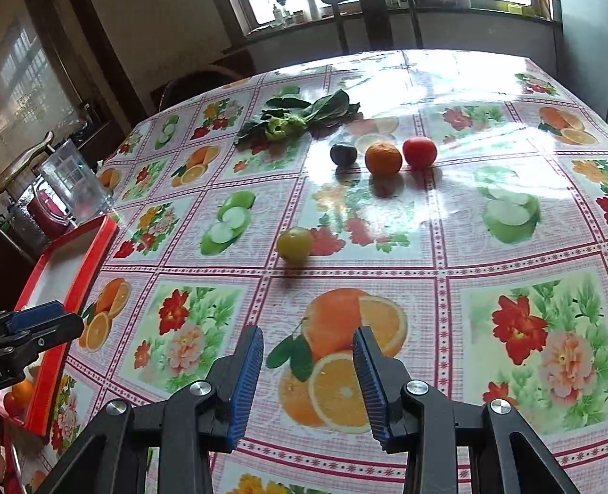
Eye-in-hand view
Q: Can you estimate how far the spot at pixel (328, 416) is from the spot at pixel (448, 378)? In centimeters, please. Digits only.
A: 6.9
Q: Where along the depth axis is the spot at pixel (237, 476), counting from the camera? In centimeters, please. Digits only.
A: 12.3
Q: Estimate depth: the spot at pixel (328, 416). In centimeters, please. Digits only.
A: 13.7
